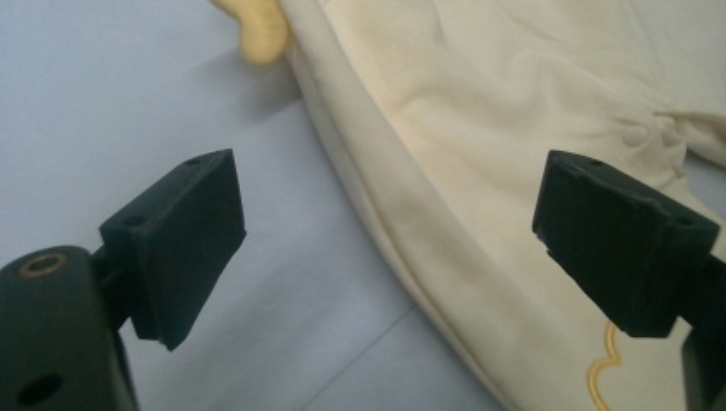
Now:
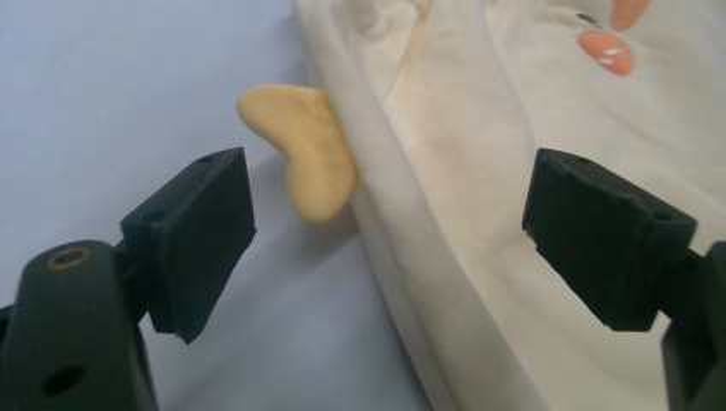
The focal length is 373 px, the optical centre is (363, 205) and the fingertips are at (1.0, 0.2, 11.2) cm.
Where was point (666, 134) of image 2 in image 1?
[563, 34]
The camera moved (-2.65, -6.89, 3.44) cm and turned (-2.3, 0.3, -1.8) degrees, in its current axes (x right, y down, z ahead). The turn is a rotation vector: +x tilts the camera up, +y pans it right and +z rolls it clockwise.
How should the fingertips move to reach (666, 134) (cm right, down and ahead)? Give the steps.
In image 1: (563, 34)
Lens distortion: small
With the camera's turn undone = (563, 34) rotated by (2.3, -0.3, 1.8) degrees = (570, 23)
Disparity in y = 23 - 134 = -111 px
Pixels from centre = 23 - 205 = -182 px
Depth = (focal length * move down - pixels from centre * move ahead) / disparity = (373 * (-6.89) - (-182) * 3.44) / (-111) = (-2569.97 - (-626.08)) / (-111) = -1943.89 / (-111) = 17.5 cm
Right of the camera ≈ 14.4 cm
Down from the camera ≈ -3.4 cm
From the fingertips = (right, down, depth) - fingertips = (14.4, -3.4, 17.5) - (1.0, 0.2, 11.2) = (13.4, -3.6, 6.3) cm
Between the fingers? no
